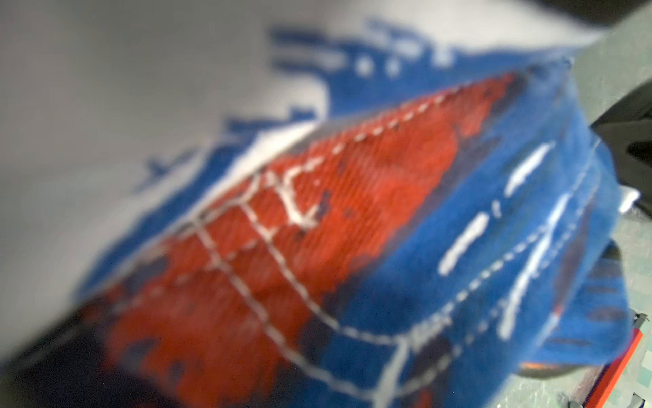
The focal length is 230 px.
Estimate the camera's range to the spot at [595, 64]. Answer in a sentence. Along the camera's viewing axis, the spot at [595, 64] is 11.7 cm out.
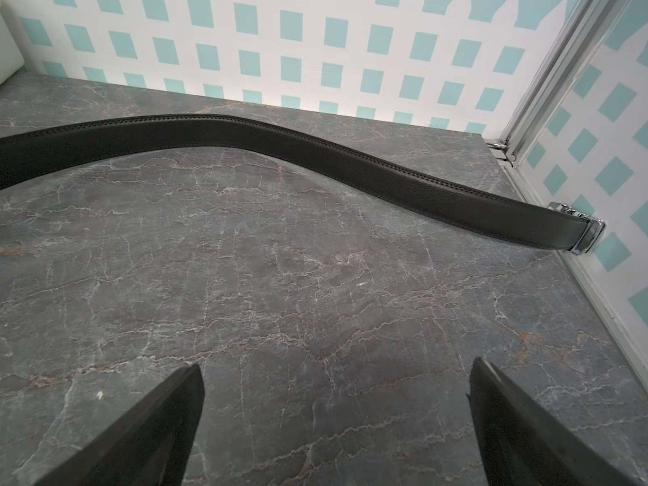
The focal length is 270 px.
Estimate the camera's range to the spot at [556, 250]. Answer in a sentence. Along the camera's viewing axis, the spot at [556, 250] is 28.0 cm out.
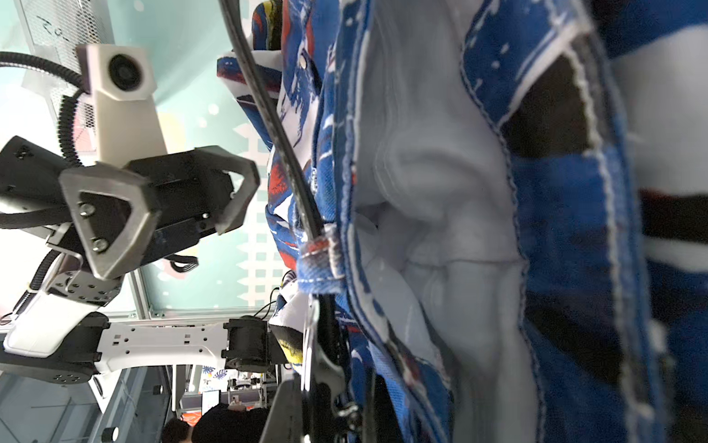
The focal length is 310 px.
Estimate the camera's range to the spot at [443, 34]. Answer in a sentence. Along the camera's viewing axis, the spot at [443, 34] is 7.8 cm out.
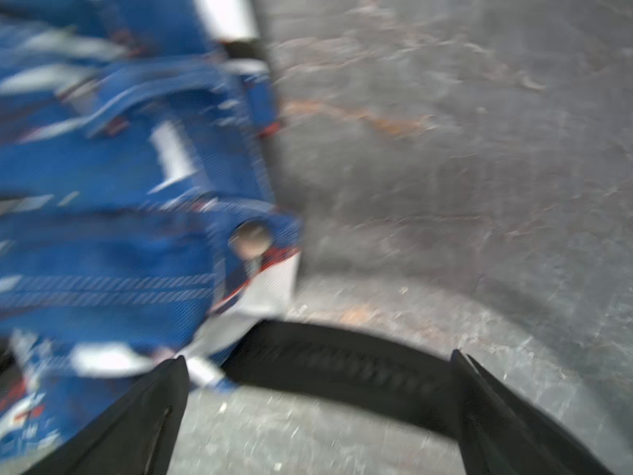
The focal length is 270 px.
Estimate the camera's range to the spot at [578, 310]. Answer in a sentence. Along the camera's viewing axis, the spot at [578, 310] is 15.2 cm out.
